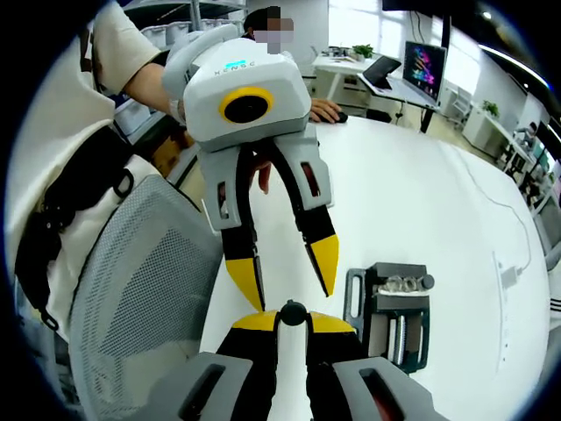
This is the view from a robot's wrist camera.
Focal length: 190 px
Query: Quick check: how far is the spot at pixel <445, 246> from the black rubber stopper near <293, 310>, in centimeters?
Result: 31.8
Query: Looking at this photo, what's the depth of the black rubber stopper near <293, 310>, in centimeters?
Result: 11.8
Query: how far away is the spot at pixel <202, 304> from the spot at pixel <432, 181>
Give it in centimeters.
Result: 54.9
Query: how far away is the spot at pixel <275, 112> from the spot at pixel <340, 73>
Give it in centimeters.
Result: 200.2
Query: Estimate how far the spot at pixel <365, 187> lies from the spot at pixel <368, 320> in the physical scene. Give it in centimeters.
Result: 24.1
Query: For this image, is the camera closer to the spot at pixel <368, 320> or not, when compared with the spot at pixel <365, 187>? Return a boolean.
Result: True
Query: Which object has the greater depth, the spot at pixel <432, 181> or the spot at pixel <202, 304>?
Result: spot at pixel <432, 181>
